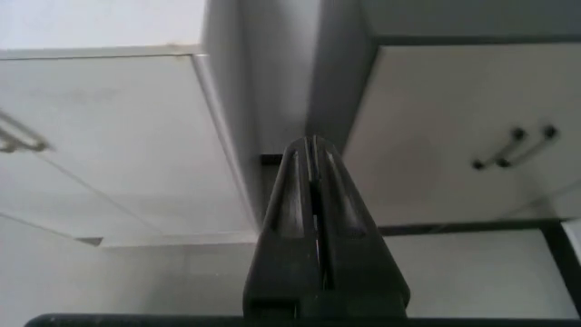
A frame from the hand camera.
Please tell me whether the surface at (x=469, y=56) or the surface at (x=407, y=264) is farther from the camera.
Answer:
The surface at (x=407, y=264).
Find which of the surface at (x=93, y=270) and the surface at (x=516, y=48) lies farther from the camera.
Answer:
The surface at (x=93, y=270).
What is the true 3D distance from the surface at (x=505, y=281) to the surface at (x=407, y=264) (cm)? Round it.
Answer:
~36 centimetres.
